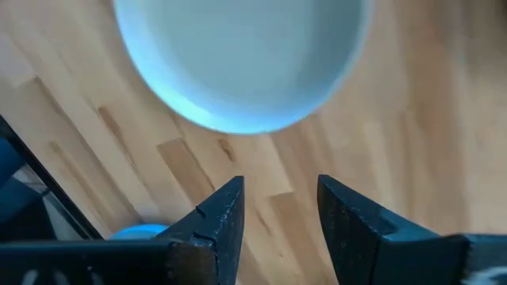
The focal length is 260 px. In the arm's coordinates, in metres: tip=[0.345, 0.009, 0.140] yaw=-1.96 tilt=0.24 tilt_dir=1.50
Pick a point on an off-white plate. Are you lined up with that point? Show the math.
Off-white plate: pixel (243, 62)
Going straight down, the gripper lands at: (304, 104)
Offset right in the image ≈ -0.058 m
Offset up in the image ≈ 0.031 m
Image right, in the arm's axes = (cos(yaw), sin(yaw)) = (cos(-1.96), sin(-1.96)) = (-0.379, -0.925)
Image up, in the arm's axes = (-sin(yaw), cos(yaw)) = (0.925, -0.379)
Move = offset right * image right + offset up * image up = -0.058 * (-0.379, -0.925) + 0.031 * (0.925, -0.379) = (0.051, 0.042) m
Goal = tip + move = (0.345, 0.009) + (0.051, 0.042) = (0.396, 0.051) m
Length of the move = sqrt(0.051^2 + 0.042^2) = 0.066 m
Lined up (within 0.02 m)? 0.066 >= 0.02, so no
